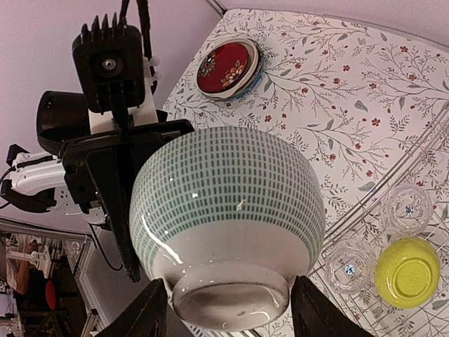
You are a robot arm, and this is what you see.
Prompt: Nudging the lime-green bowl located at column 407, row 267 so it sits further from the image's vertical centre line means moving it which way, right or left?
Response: Right

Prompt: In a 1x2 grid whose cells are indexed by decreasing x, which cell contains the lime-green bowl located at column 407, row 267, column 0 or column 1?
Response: Column 0

